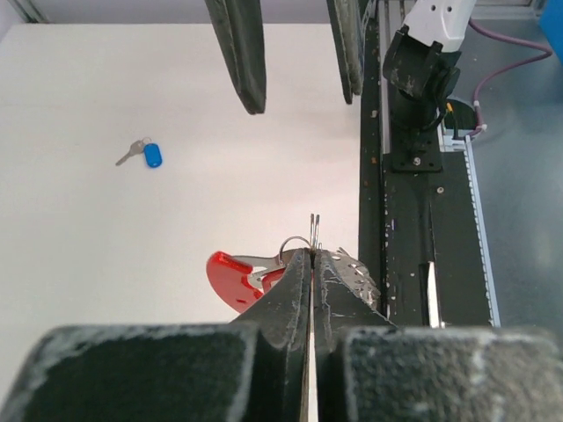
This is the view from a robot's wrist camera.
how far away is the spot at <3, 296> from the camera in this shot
51.4 centimeters

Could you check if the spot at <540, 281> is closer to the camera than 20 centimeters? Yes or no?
no

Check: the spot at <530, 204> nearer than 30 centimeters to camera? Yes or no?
no

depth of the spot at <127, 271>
51.0 centimeters

